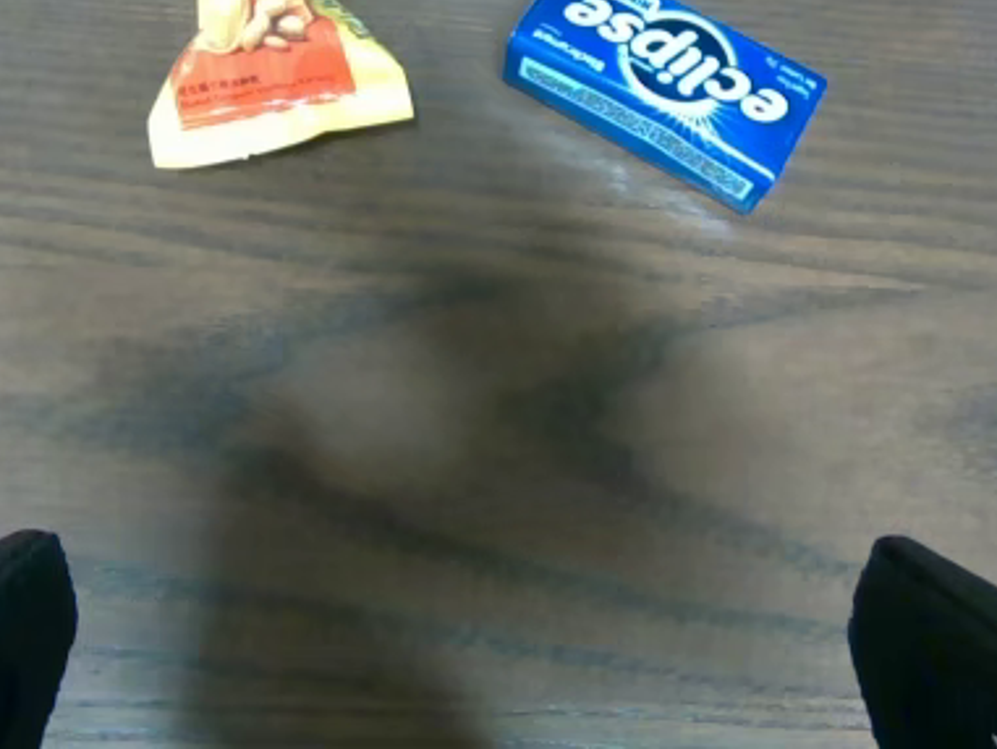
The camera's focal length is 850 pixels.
* **point-to-point distance the blue Eclipse gum box seen at (639, 66)–the yellow-orange snack packet seen at (283, 77):** 89 mm
* **the blue Eclipse gum box seen at (639, 66) maximum length:** 76 mm
* **the blue Eclipse gum box seen at (639, 66) aperture needed:** 38 mm
